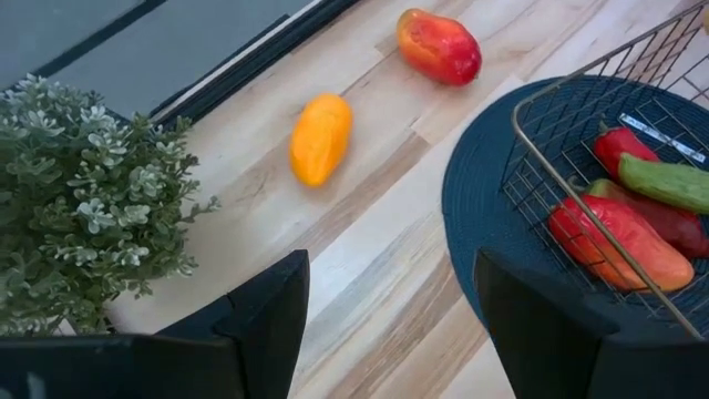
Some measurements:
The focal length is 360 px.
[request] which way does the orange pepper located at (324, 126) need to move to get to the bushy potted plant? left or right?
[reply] left
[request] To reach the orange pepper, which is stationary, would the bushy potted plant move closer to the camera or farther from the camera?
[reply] farther
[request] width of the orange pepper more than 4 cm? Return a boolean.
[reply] true
